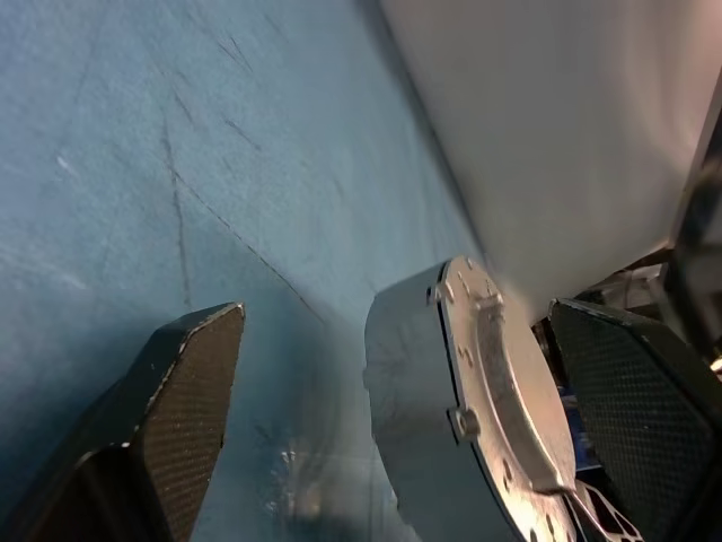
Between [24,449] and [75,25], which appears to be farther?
[75,25]

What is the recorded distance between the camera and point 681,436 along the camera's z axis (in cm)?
6.4

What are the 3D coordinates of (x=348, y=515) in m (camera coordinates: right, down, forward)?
(-0.005, 0.092, 0.169)

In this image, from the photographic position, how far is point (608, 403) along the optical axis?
0.083 metres

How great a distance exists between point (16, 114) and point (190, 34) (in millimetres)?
83

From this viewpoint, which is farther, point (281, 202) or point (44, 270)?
point (281, 202)

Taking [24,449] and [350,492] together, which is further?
[350,492]

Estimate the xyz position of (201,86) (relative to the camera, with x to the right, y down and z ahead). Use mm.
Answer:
(-56, -66, 154)

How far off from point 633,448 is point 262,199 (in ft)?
0.464

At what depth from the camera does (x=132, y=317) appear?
105mm

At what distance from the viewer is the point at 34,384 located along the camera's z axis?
81 mm

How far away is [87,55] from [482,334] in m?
0.127

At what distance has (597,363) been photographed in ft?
0.281

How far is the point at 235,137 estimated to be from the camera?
6.52 inches

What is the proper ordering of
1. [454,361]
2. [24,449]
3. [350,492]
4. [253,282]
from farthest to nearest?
1. [350,492]
2. [253,282]
3. [454,361]
4. [24,449]

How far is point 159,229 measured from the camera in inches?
4.71

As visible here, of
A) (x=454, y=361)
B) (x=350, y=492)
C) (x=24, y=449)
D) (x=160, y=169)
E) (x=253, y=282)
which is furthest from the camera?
(x=350, y=492)

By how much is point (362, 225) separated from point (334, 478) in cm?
14.6

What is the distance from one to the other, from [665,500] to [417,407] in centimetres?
4.8

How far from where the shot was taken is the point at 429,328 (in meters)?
0.107

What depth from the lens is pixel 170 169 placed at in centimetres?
13.0

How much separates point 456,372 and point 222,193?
0.098 metres

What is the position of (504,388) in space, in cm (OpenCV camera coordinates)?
(3.5, 2.8, 11.0)
